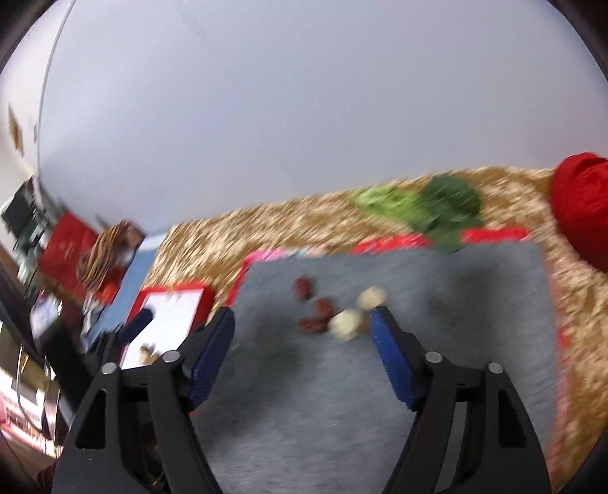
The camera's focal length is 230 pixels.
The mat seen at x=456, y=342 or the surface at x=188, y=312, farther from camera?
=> the surface at x=188, y=312
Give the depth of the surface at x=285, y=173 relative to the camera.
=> roughly 15.3 inches
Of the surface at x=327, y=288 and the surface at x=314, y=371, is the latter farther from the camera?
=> no
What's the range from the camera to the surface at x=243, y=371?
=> roughly 9.9 inches
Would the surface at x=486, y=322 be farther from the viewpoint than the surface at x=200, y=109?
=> no
